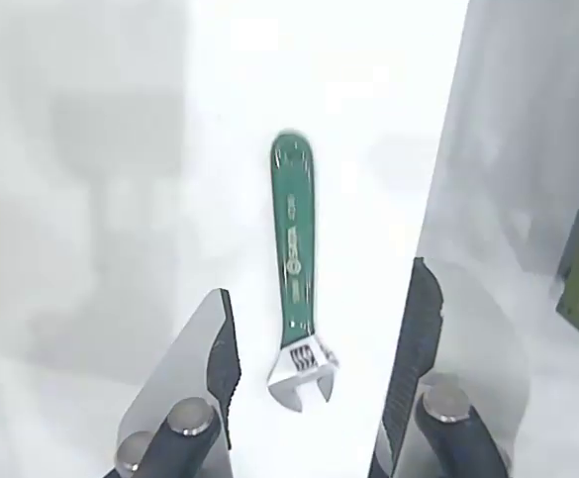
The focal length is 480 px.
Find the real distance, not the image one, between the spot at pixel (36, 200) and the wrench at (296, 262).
14.3 cm

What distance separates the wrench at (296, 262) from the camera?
25.1 cm

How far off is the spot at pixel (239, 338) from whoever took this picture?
27.3 cm

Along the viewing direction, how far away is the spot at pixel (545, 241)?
84.8 cm

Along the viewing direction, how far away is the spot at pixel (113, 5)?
23.7 cm

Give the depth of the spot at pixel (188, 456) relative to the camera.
7.7 cm

